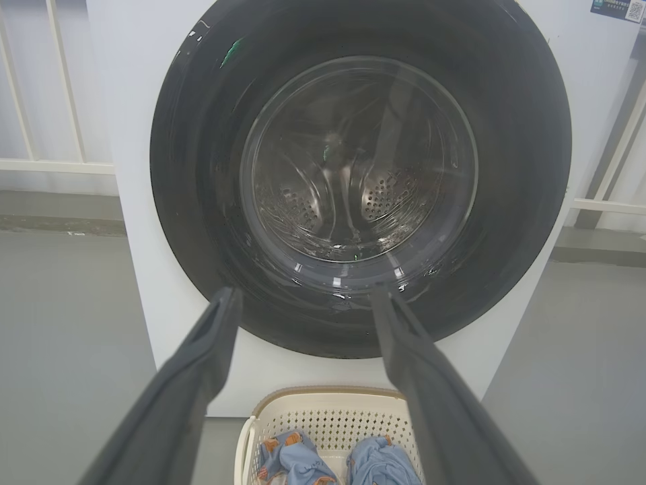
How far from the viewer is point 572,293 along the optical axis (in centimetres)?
115.0

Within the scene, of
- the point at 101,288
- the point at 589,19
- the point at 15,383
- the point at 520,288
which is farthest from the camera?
the point at 101,288

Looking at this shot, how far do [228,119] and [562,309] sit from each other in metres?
1.159

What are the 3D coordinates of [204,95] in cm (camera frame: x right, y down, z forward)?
(-12.1, -15.0, 33.2)

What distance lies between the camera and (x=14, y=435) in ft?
1.758

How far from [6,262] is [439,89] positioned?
128.8 cm

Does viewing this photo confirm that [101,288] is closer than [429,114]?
No

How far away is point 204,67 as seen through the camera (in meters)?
0.319

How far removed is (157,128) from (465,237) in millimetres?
389

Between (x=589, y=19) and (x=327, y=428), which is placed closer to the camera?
(x=589, y=19)

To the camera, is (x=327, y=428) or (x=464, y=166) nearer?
(x=464, y=166)

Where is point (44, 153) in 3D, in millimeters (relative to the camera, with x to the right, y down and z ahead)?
(-981, -311, 1117)

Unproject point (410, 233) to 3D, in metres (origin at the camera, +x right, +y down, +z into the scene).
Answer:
(0.126, -0.013, 0.488)

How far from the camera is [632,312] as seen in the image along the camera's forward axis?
1072 millimetres

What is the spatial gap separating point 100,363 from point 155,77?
635 millimetres

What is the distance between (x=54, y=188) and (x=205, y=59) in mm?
1326

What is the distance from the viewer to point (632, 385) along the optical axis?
78.8 cm

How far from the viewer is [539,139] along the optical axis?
358mm

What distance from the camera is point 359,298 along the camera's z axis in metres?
0.477

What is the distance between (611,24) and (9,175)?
1.732m

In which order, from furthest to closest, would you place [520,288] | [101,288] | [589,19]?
[101,288]
[520,288]
[589,19]

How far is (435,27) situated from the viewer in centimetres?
31.2

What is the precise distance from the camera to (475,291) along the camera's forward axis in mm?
447
